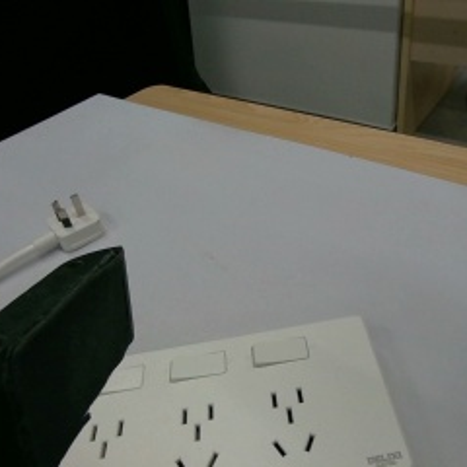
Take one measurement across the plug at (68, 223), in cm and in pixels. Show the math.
Actual size ~ 3.5 cm
Edge pixels: (53, 231), (94, 210)
Size in pixels = sqrt((94 - 53)**2 + (231 - 210)**2) = 46 px
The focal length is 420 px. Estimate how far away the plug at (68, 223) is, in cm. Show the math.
Distance = focal length * actual size / size in pixels = 420 * 3.5 / 46 = 32.0 cm
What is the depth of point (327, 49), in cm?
143.6
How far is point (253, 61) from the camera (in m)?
1.578
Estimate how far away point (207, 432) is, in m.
0.196
